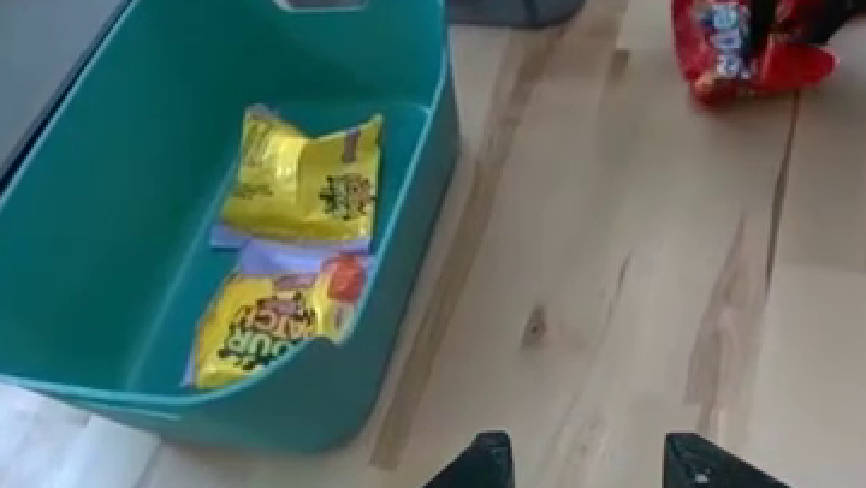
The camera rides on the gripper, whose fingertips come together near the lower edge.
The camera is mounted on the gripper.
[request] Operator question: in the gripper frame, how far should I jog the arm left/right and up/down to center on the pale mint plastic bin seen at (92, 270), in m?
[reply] left 0.19 m; down 0.03 m
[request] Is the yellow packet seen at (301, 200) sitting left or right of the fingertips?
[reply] left
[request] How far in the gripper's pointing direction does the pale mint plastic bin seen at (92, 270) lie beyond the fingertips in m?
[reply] 0.21 m
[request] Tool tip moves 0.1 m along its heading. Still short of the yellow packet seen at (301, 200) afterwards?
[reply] yes
